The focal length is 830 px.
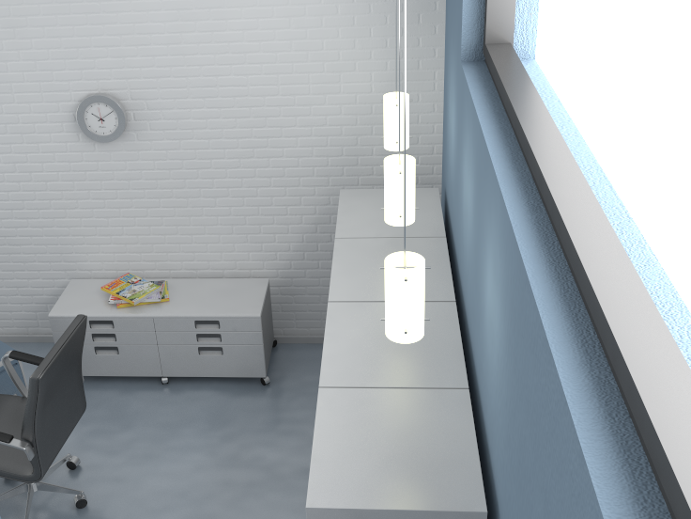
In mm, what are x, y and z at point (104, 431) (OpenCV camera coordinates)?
(-1323, 941, 4527)

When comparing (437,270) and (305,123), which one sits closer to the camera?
(437,270)

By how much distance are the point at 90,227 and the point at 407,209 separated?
245cm

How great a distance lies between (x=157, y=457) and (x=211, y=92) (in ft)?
6.46

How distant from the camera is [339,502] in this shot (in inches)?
97.0

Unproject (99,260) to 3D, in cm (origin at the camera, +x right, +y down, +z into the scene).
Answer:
(-151, 1, 503)

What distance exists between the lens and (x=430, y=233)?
3.97 metres

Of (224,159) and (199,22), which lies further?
(224,159)

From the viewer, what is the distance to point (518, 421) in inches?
80.8

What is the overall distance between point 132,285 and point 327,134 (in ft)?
4.74

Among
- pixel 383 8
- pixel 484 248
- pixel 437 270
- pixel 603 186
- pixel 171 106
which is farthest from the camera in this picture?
pixel 171 106

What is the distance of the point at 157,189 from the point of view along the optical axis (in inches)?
188

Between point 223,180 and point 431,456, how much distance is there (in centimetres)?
256

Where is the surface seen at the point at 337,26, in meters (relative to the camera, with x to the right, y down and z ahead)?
(-0.04, -1.21, 4.30)

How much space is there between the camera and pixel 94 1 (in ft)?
14.0

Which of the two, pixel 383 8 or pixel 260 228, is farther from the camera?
pixel 260 228

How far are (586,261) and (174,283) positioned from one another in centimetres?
355

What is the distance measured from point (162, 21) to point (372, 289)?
6.29 ft

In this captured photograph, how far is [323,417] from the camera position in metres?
2.80

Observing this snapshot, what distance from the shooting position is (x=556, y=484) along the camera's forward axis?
5.28 ft

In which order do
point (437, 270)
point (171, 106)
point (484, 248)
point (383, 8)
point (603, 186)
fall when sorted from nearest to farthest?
point (603, 186)
point (484, 248)
point (437, 270)
point (383, 8)
point (171, 106)

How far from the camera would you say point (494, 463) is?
253 centimetres

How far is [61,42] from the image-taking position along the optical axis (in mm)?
4388
